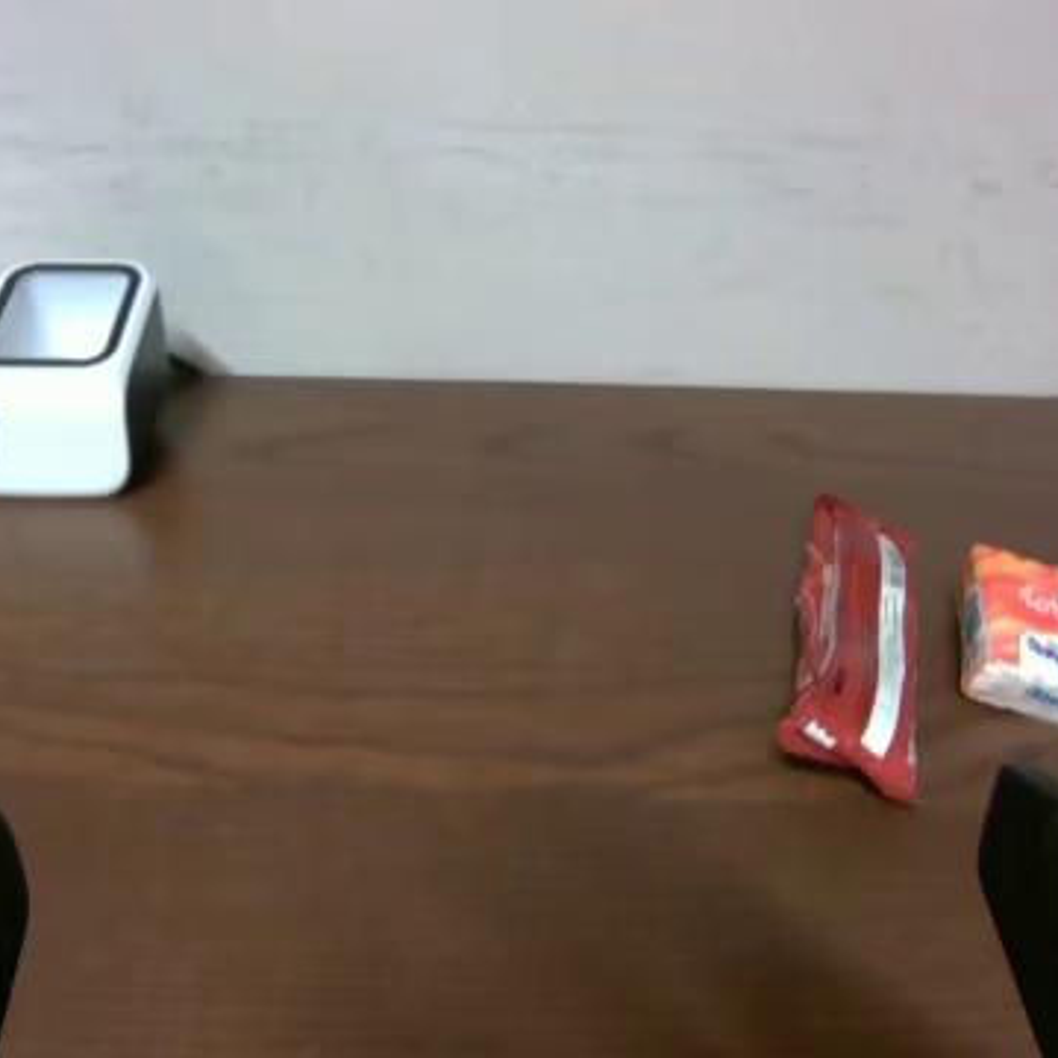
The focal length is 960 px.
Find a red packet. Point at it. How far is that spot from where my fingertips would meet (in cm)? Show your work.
Where the fingertips would meet: at (474, 875), depth ≈ 9.5 cm
Red packet: at (847, 730), depth ≈ 32.0 cm
Forward = object depth − fingertip depth = 32.0 − 9.5 = 22.5 cm
Right of the fingertips ≈ 12.5 cm
Down from the fingertips ≈ 3.4 cm
Total distance = √(forward² + right² + down²) = √(22.5² + 12.5² + 3.4²) = 26.0 cm
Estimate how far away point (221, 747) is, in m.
0.337
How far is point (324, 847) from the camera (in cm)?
30.2
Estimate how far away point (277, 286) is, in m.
0.587
